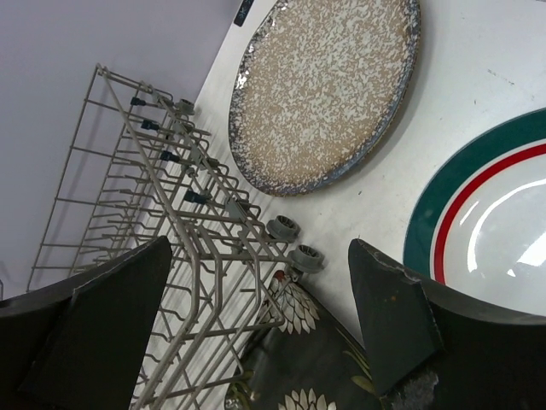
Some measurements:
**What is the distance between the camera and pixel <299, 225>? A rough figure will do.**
Approximately 38 cm.

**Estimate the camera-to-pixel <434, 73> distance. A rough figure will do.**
Approximately 29 cm.

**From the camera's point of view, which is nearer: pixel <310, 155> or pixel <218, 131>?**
Pixel <310, 155>.

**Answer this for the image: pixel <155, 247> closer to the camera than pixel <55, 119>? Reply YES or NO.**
YES.

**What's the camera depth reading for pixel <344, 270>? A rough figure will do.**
Approximately 33 cm.

